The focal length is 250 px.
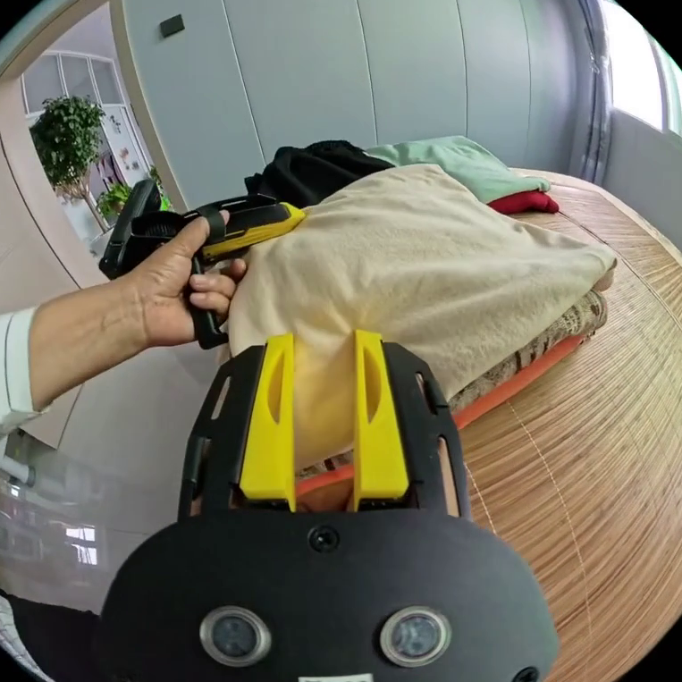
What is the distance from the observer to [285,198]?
35.7cm

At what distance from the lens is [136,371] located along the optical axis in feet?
3.599

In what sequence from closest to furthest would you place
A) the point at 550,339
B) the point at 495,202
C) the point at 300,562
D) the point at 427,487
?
the point at 300,562
the point at 427,487
the point at 550,339
the point at 495,202

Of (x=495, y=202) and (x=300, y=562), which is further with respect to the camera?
(x=495, y=202)

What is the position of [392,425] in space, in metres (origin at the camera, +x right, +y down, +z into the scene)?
(0.017, 0.027, 0.075)

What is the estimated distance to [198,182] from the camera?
888 mm

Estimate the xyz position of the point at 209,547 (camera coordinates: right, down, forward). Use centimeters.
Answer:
(-2.8, 4.5, 3.8)

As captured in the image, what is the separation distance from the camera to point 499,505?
0.452 ft

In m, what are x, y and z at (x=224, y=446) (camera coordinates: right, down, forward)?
(-0.035, 0.032, 0.066)

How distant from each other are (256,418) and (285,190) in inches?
15.75

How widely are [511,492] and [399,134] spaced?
4.552 ft

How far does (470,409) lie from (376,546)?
165mm

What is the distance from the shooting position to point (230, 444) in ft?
0.219

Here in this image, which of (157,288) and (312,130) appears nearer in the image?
(157,288)

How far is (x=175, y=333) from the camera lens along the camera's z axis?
0.559 ft

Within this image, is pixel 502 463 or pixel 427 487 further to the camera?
pixel 502 463

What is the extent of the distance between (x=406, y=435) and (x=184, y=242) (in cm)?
19.5

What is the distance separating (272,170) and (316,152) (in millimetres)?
95

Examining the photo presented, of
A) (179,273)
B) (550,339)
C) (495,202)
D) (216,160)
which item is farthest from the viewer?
(216,160)

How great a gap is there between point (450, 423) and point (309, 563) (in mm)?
60

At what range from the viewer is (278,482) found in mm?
59

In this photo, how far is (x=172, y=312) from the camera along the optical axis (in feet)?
0.545

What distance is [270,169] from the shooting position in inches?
15.13
